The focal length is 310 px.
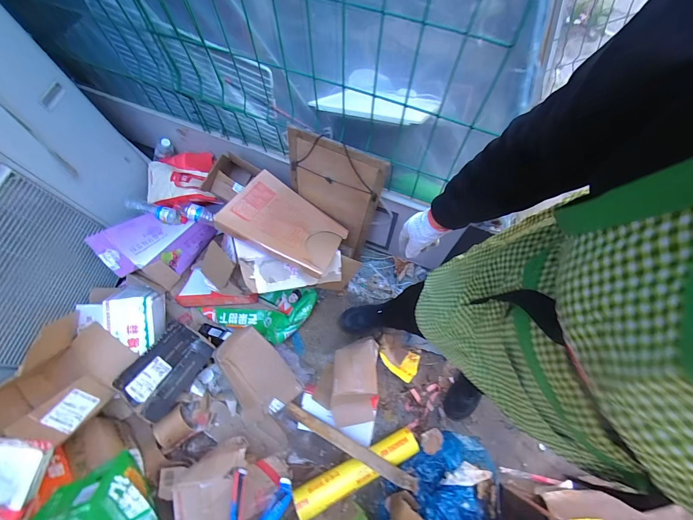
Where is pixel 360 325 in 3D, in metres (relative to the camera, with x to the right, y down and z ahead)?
(0.053, 0.246, 1.162)

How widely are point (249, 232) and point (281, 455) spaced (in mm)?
802

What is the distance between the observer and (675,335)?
161mm

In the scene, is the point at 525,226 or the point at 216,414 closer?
the point at 525,226

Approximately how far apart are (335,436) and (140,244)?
101.5cm

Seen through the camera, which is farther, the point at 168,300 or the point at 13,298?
the point at 168,300

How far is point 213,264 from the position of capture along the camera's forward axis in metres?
1.007

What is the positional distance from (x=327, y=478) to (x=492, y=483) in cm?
57.9

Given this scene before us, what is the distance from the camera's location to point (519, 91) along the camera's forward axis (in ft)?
1.934

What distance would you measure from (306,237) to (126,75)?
2.867 ft

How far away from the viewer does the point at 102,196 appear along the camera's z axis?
1129 mm

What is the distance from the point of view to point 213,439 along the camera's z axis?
3.720ft

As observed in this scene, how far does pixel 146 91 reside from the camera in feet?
3.758

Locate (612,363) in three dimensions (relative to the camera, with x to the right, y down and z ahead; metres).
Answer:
(0.178, 0.069, 0.208)

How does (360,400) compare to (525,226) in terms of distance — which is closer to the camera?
(525,226)

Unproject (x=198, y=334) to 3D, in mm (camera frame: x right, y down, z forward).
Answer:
(-535, 270, 1122)

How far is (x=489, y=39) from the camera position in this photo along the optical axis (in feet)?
1.730

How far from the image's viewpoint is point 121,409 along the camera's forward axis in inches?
43.28

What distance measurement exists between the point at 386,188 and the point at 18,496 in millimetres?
1200

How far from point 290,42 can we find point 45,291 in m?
1.067

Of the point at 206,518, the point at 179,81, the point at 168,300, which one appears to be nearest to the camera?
the point at 206,518

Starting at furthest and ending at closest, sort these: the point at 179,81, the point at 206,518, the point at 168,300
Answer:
the point at 168,300 → the point at 179,81 → the point at 206,518

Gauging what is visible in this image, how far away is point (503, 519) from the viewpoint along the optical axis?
3.361 feet
